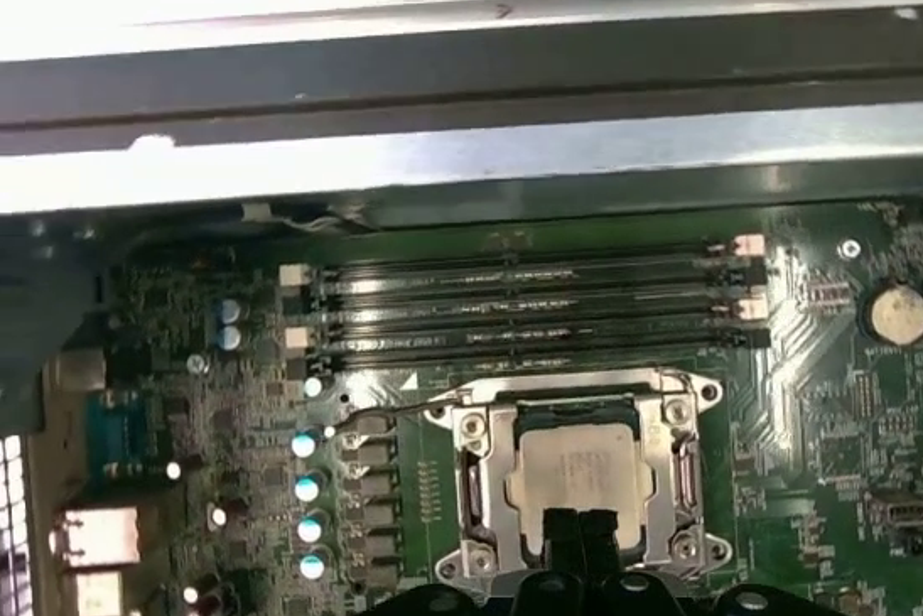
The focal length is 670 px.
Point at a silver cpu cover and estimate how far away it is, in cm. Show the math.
Pixel: (611, 443)
Endpoints: (457, 486), (699, 470)
Size in pixels = √((699 - 457)² + (486 - 470)²) = 243 px
Real size ≈ 8.2 cm
Depth = focal length · real size / size in pixels = 670 · 8.2 / 243 = 22.6 cm
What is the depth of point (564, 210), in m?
0.22
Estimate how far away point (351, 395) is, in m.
0.23
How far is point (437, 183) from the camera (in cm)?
8.3
